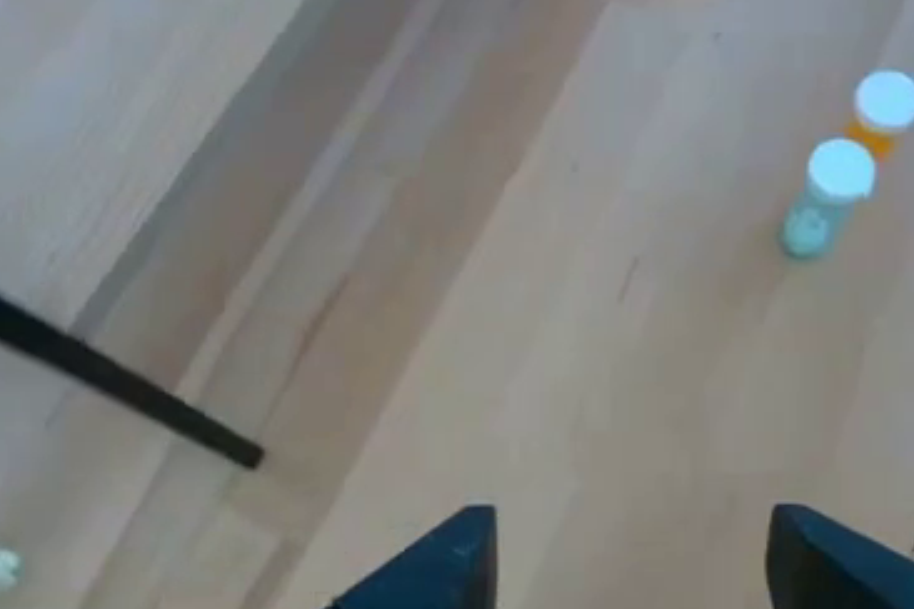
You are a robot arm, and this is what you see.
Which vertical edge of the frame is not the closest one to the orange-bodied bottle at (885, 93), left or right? left
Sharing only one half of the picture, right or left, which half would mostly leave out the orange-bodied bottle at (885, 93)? left
